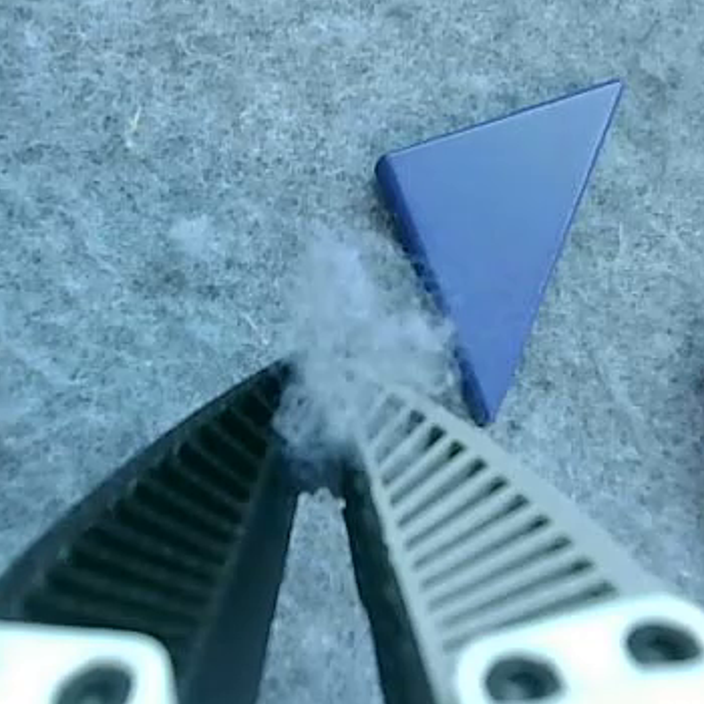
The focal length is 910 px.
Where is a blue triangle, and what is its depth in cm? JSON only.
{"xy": [483, 198], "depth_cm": 14.6}
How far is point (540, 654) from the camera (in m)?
0.072
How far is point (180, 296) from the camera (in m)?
0.143
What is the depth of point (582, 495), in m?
0.146
